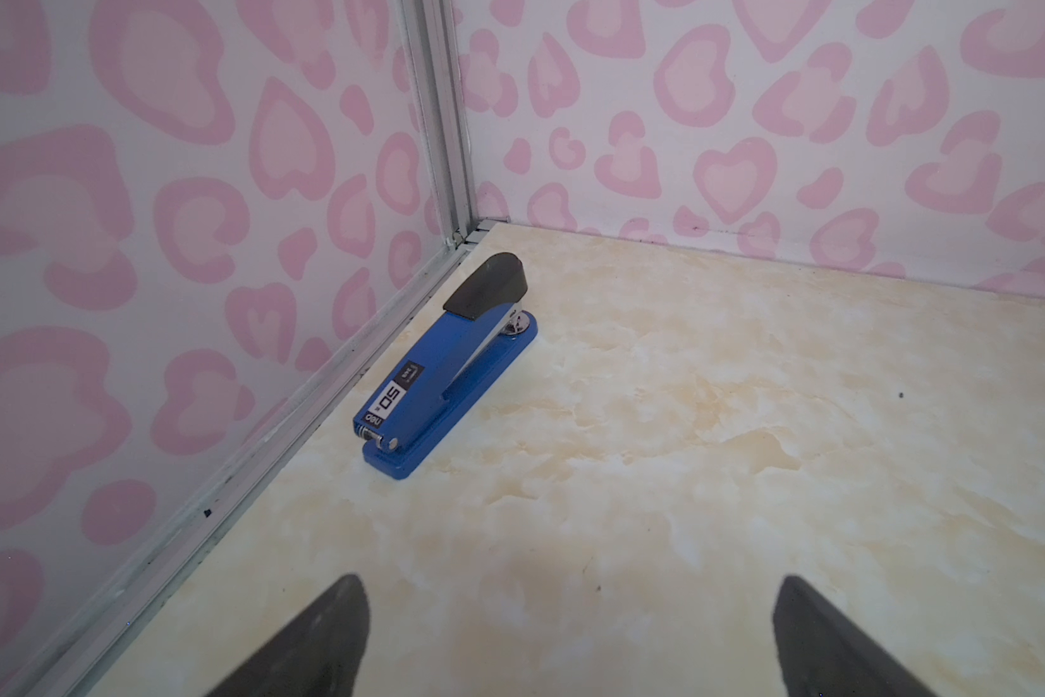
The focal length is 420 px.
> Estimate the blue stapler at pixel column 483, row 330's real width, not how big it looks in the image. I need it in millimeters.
52 millimeters
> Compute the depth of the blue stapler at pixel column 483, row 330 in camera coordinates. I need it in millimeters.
275 millimeters
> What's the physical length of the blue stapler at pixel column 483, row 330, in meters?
0.15 meters
